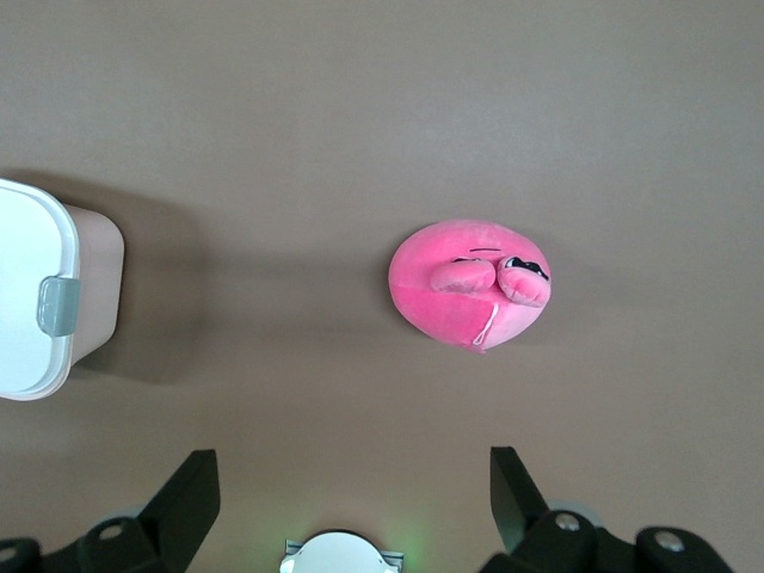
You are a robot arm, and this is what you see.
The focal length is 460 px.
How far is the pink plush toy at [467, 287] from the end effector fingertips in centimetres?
29.5
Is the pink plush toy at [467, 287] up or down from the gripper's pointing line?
up
